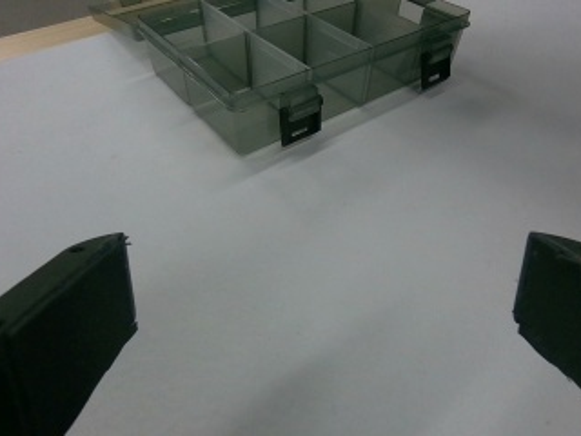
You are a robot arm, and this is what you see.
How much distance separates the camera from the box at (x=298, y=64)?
Roughly 22.5 cm
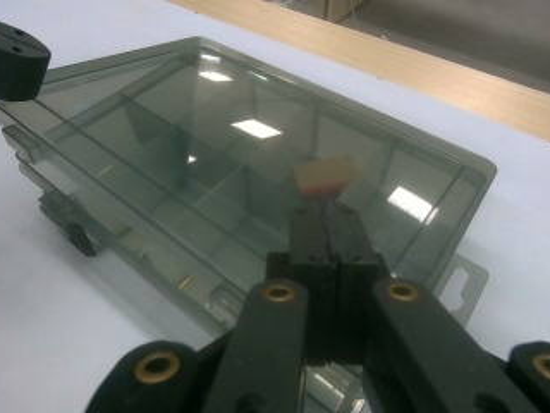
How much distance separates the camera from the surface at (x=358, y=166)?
Roughly 19.7 cm
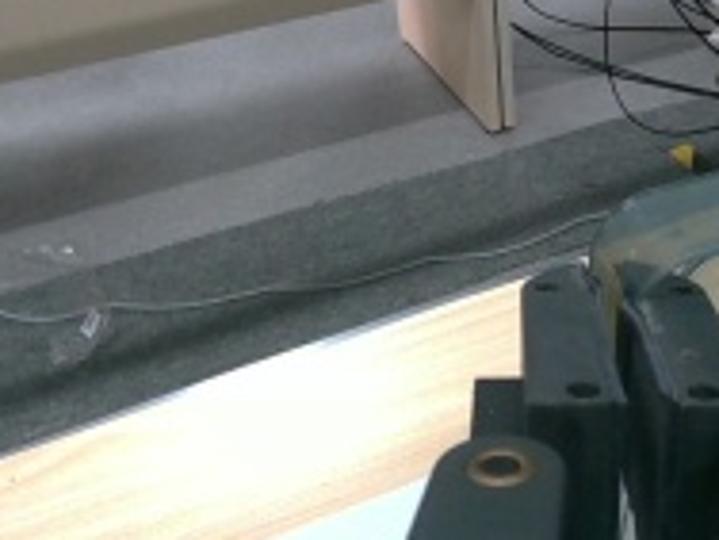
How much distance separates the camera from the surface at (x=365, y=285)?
Roughly 144.2 cm
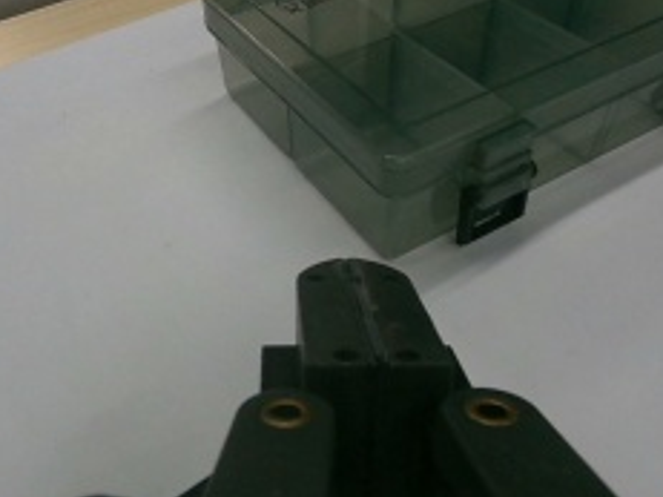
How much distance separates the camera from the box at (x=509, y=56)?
Roughly 26.0 cm
